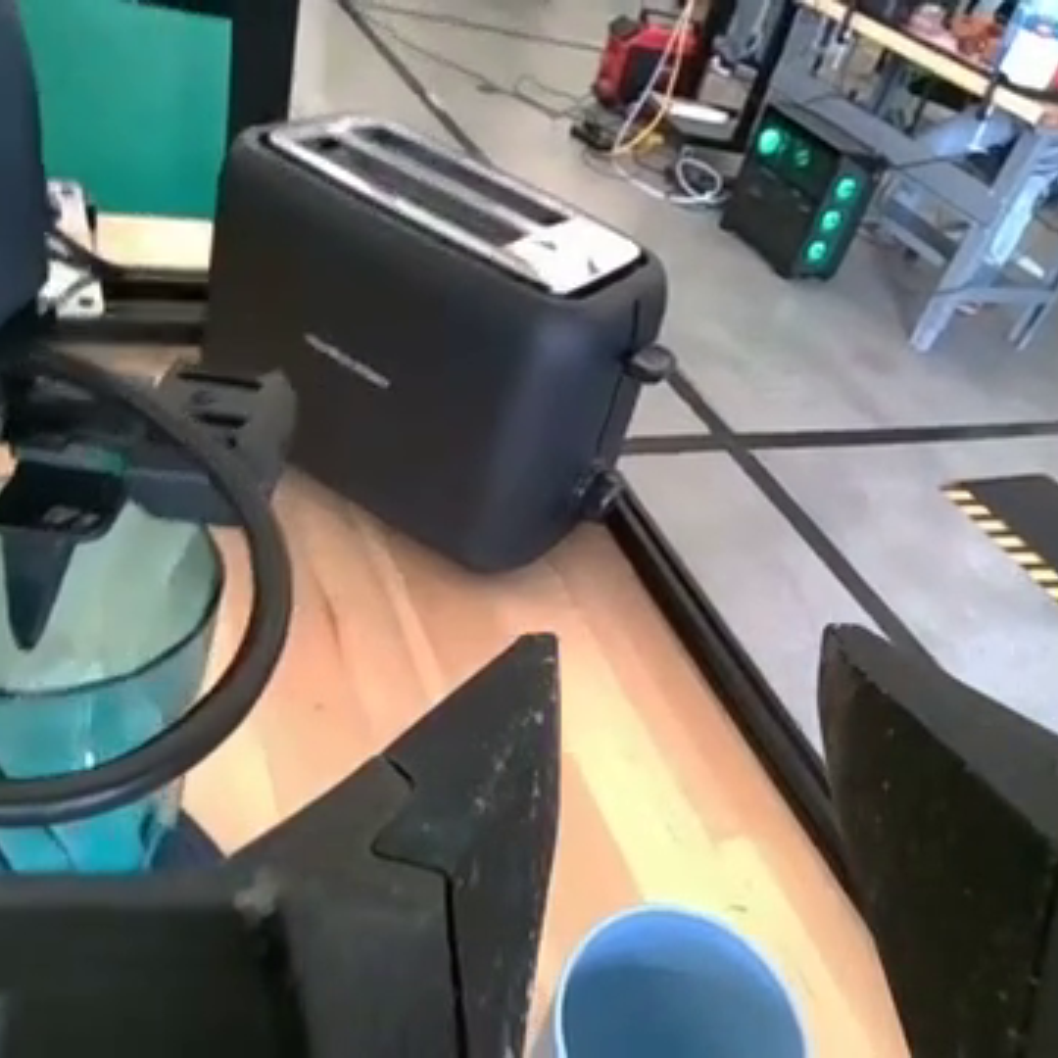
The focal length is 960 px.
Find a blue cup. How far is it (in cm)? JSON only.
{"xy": [674, 994], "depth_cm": 30.4}
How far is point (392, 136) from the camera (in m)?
0.542
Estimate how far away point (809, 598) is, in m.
2.020
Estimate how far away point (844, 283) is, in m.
3.577
